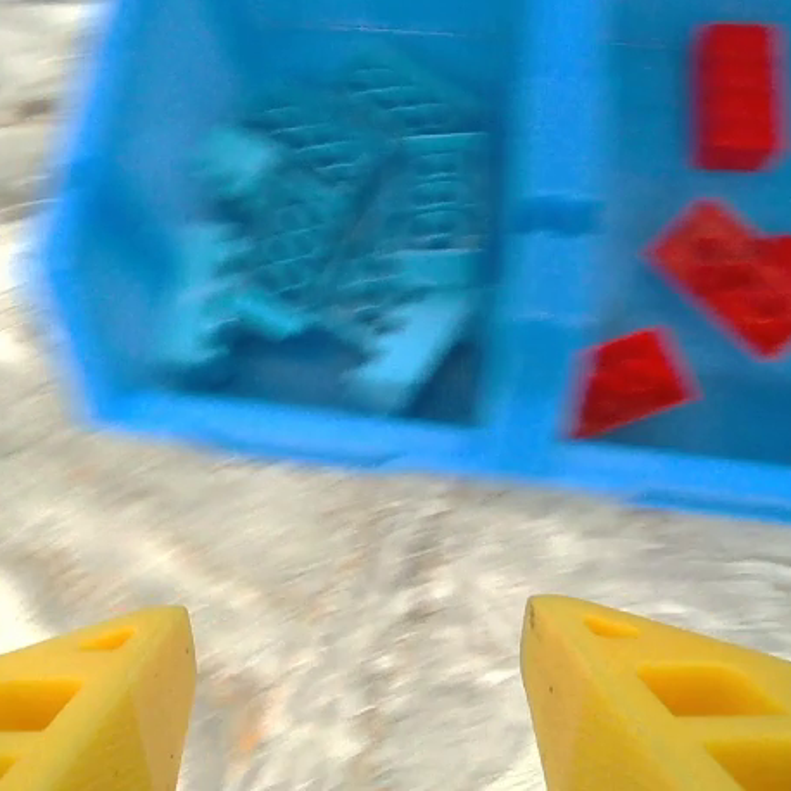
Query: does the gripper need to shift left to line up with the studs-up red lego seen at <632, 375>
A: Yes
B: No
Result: B
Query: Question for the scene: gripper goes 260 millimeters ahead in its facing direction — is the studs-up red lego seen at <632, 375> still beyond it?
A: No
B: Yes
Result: A
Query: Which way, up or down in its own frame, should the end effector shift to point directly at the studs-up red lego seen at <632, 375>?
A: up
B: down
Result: B
